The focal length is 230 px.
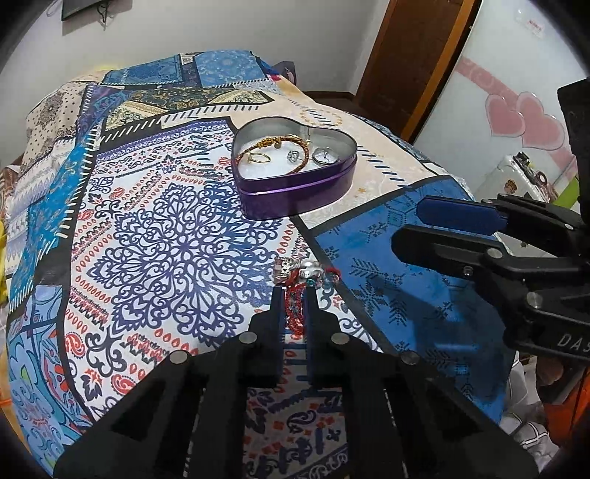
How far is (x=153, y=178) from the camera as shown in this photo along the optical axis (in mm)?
171

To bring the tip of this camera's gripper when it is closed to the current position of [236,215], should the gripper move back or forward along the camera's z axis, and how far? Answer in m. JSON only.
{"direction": "forward", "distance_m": 0.028}

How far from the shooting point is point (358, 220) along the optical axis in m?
0.160

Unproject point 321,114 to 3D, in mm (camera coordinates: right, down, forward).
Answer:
(33, -157, 259)

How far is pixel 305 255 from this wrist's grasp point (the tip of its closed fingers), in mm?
27

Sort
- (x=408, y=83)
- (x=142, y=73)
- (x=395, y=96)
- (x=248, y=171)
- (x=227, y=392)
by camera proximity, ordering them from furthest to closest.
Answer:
(x=395, y=96) → (x=408, y=83) → (x=142, y=73) → (x=248, y=171) → (x=227, y=392)

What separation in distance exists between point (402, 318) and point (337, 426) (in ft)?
0.235

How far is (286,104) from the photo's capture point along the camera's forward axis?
273 mm

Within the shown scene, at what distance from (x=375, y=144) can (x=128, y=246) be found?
25.3 centimetres

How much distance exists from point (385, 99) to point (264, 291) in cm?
204.2

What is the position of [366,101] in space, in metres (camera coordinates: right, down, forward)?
(0.653, -1.259, 1.753)

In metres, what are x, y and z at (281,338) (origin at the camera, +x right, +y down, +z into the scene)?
(-0.005, 0.039, 0.081)

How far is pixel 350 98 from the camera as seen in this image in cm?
190.7

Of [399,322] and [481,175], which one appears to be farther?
[481,175]

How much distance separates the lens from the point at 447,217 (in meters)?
0.113

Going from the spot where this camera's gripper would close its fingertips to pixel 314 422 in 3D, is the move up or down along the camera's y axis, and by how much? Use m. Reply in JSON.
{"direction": "down", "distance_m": 0.053}

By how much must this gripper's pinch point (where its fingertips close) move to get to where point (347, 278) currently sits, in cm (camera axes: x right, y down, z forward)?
(3.2, -1.0, 0.5)

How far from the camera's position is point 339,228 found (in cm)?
15.6

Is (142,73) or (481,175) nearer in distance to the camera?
(142,73)

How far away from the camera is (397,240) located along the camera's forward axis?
9.9 centimetres

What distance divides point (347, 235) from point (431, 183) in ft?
0.389

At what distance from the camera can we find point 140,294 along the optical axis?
0.104 m

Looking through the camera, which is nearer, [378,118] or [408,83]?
[408,83]

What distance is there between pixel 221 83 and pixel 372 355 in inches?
26.58

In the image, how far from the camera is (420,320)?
116 millimetres

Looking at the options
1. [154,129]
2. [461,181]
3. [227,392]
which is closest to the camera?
[227,392]

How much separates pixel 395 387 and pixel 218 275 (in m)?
0.110
